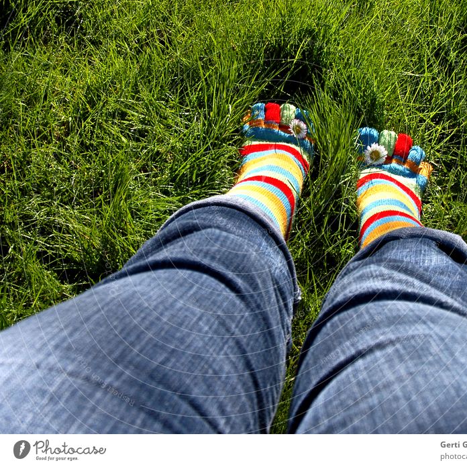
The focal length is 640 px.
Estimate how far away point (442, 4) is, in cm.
82.8
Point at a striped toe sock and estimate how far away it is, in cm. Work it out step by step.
Position in the image: (274, 162)
Edge pixels: (278, 105), (284, 237)
Apparent size = sqrt((284 - 278)^2 + (237 - 105)^2) = 132 px
Actual size: about 17.0 cm
Distance = focal length * actual size / apparent size = 640 * 17.0 / 132 = 82.4 cm
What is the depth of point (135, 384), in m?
0.562
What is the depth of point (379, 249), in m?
0.699
